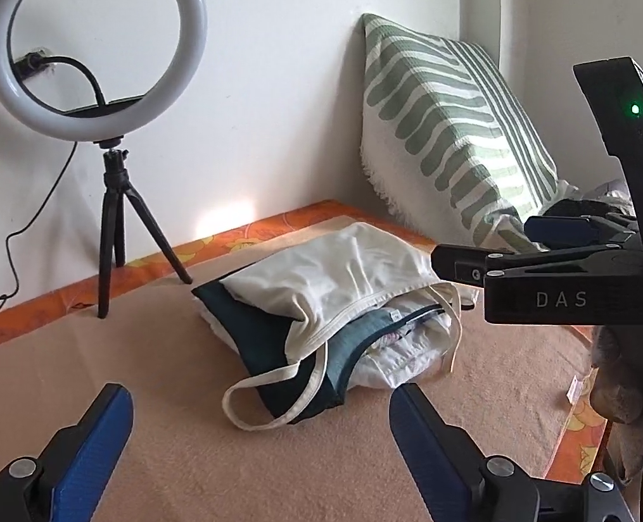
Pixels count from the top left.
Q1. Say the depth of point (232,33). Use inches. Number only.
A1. 21.0

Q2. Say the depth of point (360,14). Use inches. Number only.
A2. 27.8

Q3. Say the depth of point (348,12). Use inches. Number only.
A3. 26.8

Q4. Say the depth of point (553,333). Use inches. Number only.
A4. 19.0

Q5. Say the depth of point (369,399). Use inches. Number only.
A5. 14.4

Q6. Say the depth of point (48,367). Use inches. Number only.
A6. 13.5

